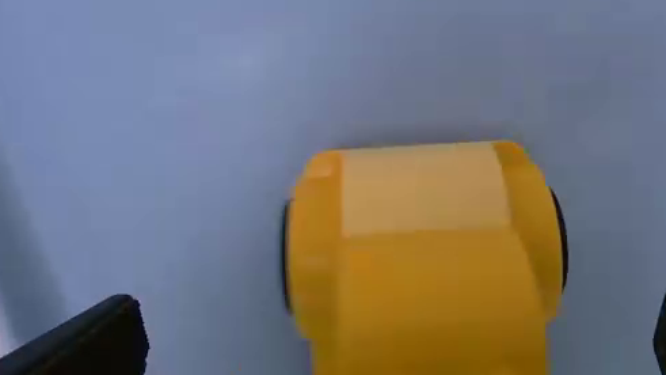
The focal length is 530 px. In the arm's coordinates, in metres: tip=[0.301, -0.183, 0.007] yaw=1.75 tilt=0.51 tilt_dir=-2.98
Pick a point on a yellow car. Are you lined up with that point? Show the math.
Yellow car: pixel (461, 351)
Spot straight below the gripper: (398, 322)
Gap right in the picture ≈ 0.011 m
Gap up in the picture ≈ -0.003 m
Picture right, in the arm's axes = (cos(yaw), sin(yaw)) = (cos(1.75), sin(1.75)) = (-0.178, 0.984)
Picture up, in the arm's axes = (-sin(yaw), cos(yaw)) = (-0.984, -0.178)
Move = gap right × picture right + gap up × picture up = 0.011 × (-0.178, 0.984) + (-0.003) × (-0.984, -0.178) = (0.001, 0.011) m
New position = tip + move = (0.301, -0.183) + (0.001, 0.011) = (0.302, -0.172) m
Distance to move = √(0.001² + 0.011²) = 0.011 m
Lined up (within 0.02 m)? 0.011 < 0.02, so yes
